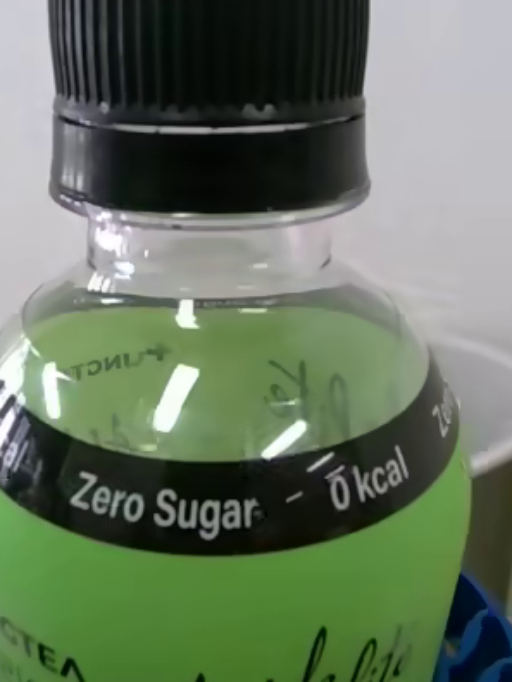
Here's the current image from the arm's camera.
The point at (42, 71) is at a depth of 0.404m.
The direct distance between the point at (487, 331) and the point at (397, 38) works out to 0.159m.
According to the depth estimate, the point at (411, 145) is 0.348m from the camera.
